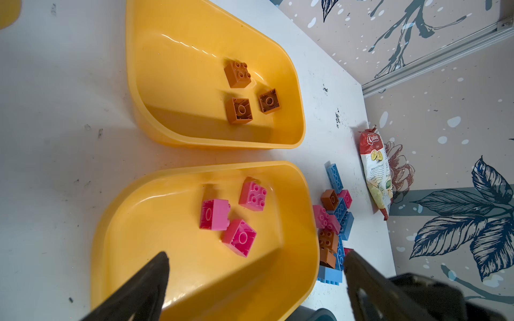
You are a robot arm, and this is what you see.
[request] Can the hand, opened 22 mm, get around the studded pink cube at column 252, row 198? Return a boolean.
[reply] false
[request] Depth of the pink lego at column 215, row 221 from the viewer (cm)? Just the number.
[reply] 19.8
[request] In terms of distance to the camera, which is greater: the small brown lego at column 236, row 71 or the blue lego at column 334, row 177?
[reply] blue lego
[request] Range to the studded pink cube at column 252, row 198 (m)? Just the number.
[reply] 0.255
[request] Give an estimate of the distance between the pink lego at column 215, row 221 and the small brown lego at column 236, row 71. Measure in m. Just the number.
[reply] 0.208
